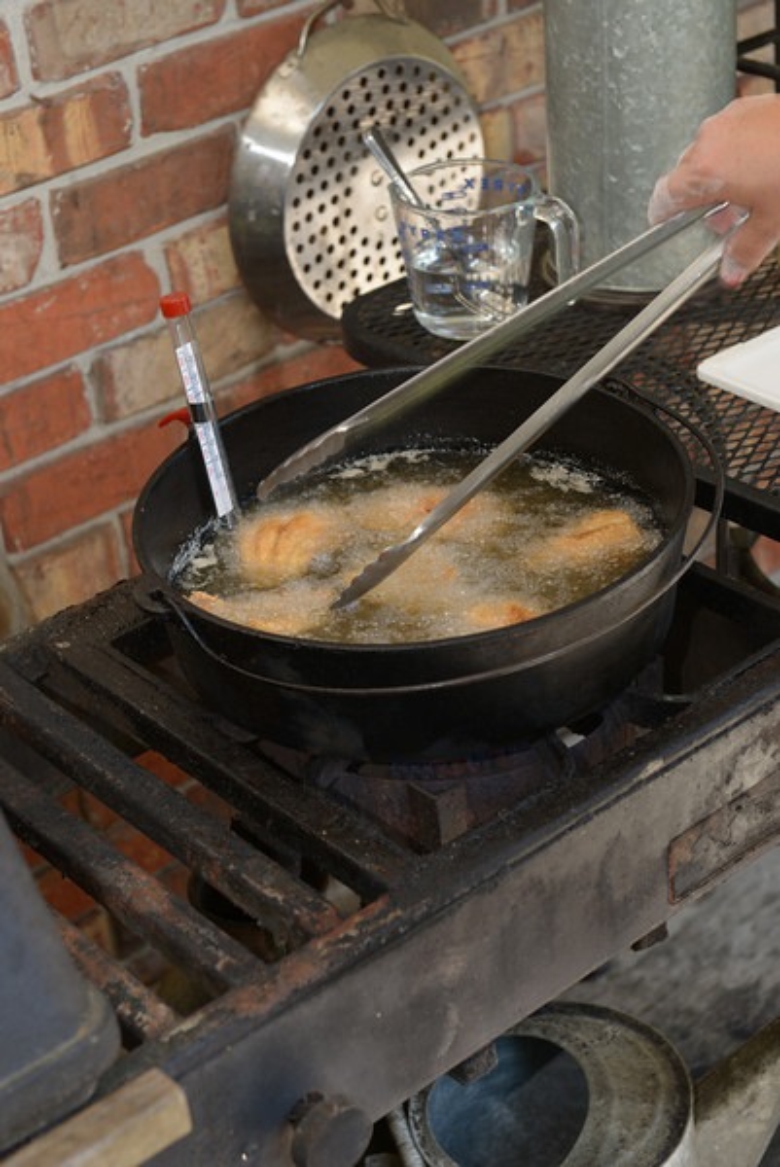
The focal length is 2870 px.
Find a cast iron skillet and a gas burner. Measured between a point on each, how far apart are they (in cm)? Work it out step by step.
Cast iron skillet: pixel (425, 671), depth ≈ 165.3 cm
Gas burner: pixel (481, 775), depth ≈ 180.9 cm
Gap in the image plane ≈ 7.9 cm
Depth gap = 180.9 - 165.3 = 15.6 cm
Total distance = sqrt(gap in the image plane^2 + depth gap^2) = sqrt(7.9^2 + 15.6^2) = 17.5 cm
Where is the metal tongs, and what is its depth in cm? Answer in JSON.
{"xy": [483, 351], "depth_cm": 184.4}
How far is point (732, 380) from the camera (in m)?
1.989
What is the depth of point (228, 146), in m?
2.296
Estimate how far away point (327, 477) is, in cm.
194.5
